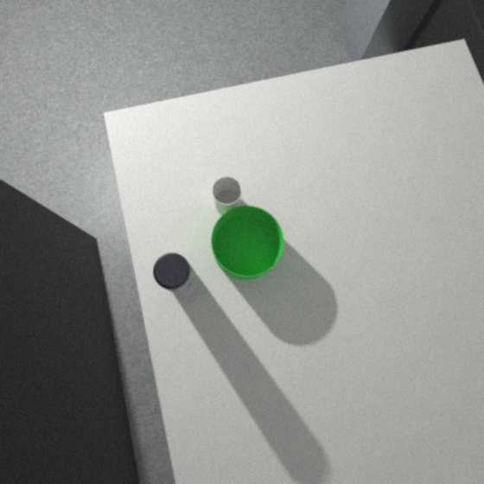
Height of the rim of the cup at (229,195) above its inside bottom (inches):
2.5 inches
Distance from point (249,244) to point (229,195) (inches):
3.9 inches
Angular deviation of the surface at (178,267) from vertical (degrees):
90 deg
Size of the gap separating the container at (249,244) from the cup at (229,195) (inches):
0.2 inches
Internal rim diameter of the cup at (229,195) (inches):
1.9 inches
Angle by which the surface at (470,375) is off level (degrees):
0 deg
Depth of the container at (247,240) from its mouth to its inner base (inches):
2.2 inches
